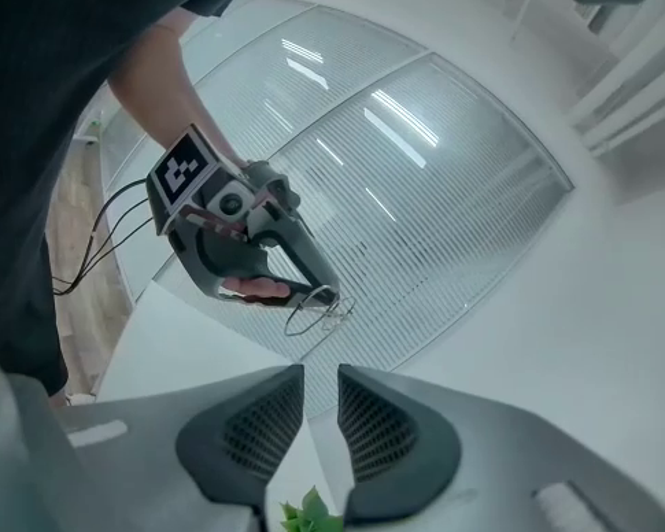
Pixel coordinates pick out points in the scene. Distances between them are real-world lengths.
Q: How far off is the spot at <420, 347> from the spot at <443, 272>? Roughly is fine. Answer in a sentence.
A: They're about 0.29 m apart.
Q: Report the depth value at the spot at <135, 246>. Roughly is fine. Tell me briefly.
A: Depth: 0.97 m.
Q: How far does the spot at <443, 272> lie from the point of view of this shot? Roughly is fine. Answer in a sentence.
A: Its depth is about 0.73 m.
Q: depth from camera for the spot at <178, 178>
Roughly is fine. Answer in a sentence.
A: Its depth is about 0.11 m.
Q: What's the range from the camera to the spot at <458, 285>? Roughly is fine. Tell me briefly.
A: 0.71 m.
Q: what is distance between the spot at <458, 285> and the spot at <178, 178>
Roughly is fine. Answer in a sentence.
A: I get 0.84 m.
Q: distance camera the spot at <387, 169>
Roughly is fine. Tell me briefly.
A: Close to 0.78 m.
